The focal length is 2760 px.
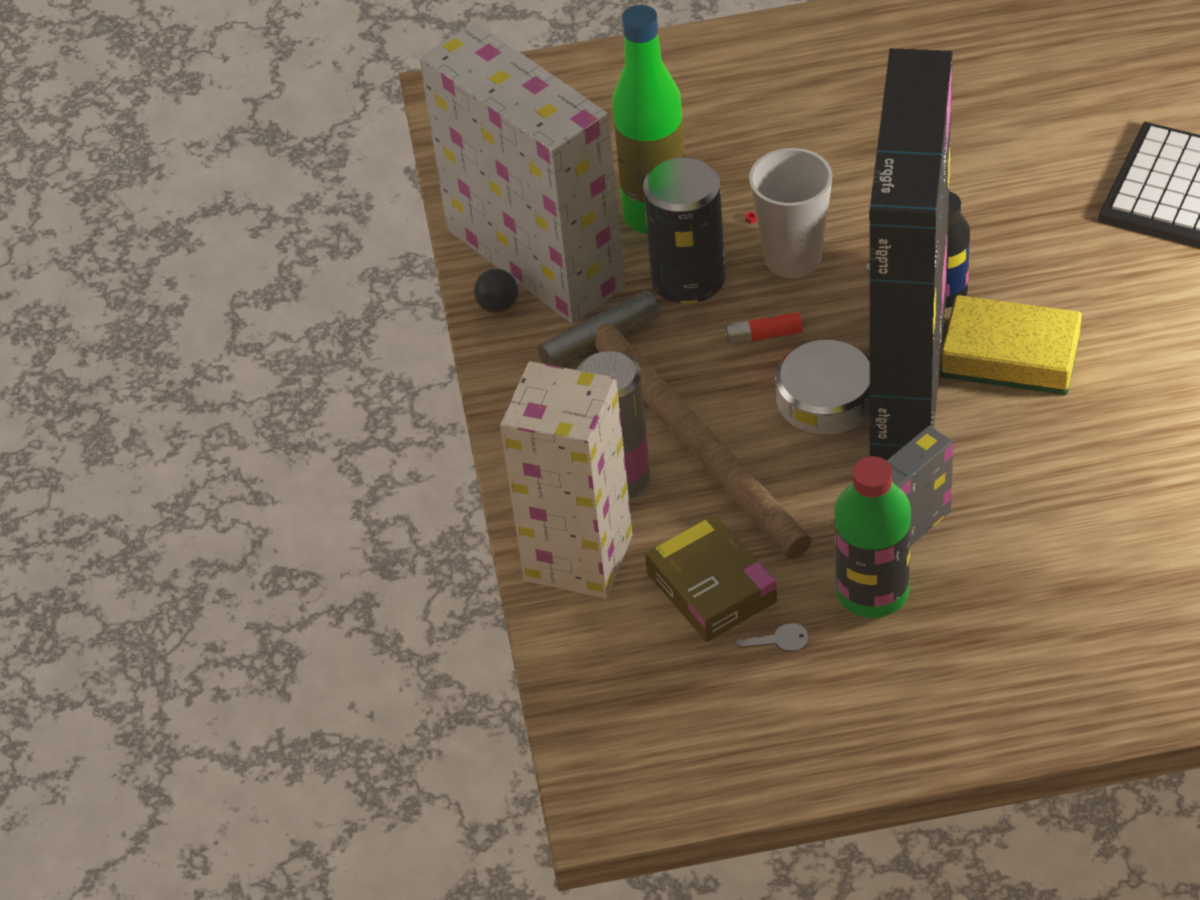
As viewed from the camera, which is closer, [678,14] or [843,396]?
[843,396]

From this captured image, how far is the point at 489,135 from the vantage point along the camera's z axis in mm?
2350

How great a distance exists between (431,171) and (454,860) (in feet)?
2.493

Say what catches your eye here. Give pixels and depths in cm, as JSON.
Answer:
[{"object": "box", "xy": [567, 478], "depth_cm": 212.8}]

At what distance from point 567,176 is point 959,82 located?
0.483m

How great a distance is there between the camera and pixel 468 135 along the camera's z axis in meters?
2.381

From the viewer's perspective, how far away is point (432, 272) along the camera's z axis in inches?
136.56

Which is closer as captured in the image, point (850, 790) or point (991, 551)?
point (850, 790)

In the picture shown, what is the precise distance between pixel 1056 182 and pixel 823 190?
257mm

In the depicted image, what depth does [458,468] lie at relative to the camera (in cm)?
325.2

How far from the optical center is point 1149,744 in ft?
6.892

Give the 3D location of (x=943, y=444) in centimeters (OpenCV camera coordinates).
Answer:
(27.3, -0.4, 219.5)

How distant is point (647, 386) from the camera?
2348 millimetres

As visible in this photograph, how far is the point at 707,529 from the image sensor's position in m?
2.234

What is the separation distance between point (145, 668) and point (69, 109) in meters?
0.968

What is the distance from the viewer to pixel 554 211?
2.337m

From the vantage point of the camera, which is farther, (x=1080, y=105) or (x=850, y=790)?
(x=1080, y=105)

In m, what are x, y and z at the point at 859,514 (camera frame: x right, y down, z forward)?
(0.199, 0.049, 2.120)
